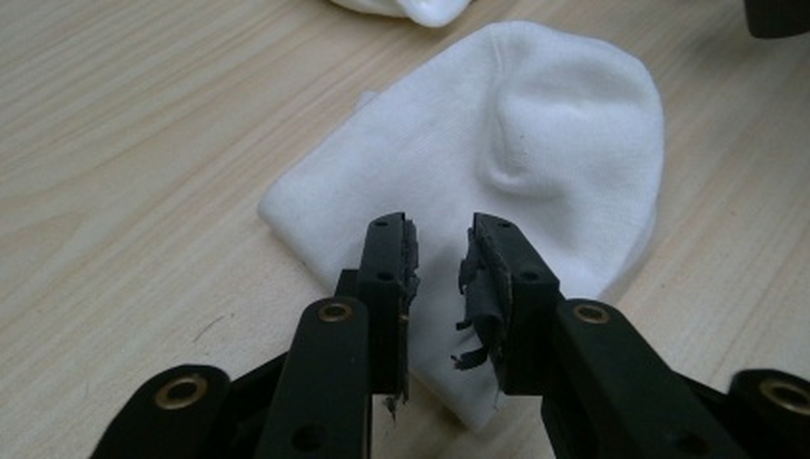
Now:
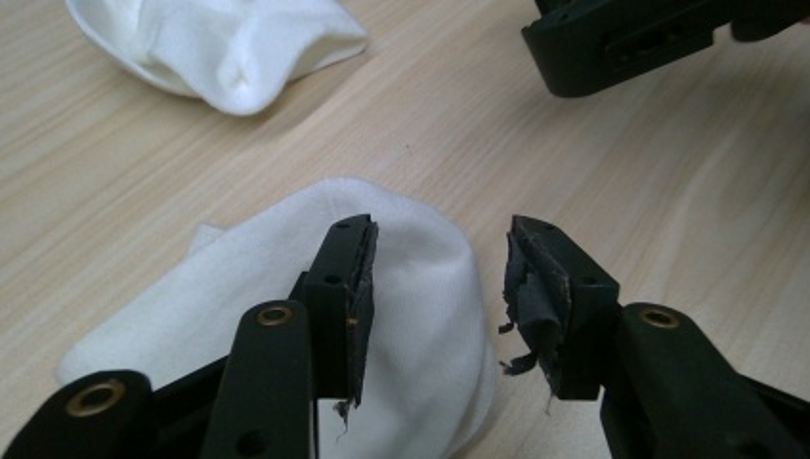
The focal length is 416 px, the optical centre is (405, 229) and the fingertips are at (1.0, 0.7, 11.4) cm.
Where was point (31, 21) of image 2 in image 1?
out of view
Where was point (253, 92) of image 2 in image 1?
[437, 8]
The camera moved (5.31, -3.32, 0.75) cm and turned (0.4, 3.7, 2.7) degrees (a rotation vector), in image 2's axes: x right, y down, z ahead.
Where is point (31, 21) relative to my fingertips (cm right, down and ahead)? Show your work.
Same point in image 1: out of view, so can't triangulate
Depth ~ 17.9 cm
Right of the camera = (x - centre x) * depth / focal length = (31 - 405) * 17.9 / 416 = -16.1 cm
Down from the camera = (y - centre y) * depth / focal length = (21 - 229) * 17.9 / 416 = -8.9 cm
From the fingertips = (right, down, depth) - fingertips = (-16.1, -8.9, 17.9) - (1.0, 0.7, 11.4) = (-17.1, -9.6, 6.5) cm
Would the fingertips close on that exact spot? no
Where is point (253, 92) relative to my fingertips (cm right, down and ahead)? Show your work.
Same point in image 1: (437, 8)
Lens distortion: small
Corrected for the turn = (437, 8) rotated by (-0.4, -3.7, -2.7) degrees = (400, 12)
Shift in x = 400 - 253 = 147 px
Pixels from centre = 400 - 405 = -5 px
Depth = (focal length * move right - pixels from centre * move ahead) / shift = (416 * 5.31 - (-5) * 0.75) / 147 = (2208.96 - (-3.75)) / 147 = 2212.71 / 147 = 15.1 cm
Right of the camera = (x - centre x) * depth / focal length = (253 - 405) * 15.1 / 416 = -5.5 cm
Down from the camera = (y - centre y) * depth / focal length = (92 - 229) * 15.1 / 416 = -5.0 cm
From the fingertips = (right, down, depth) - fingertips = (-5.5, -5.0, 15.1) - (1.0, 0.7, 11.4) = (-6.5, -5.7, 3.7) cm
Would the fingertips close on that exact spot? no
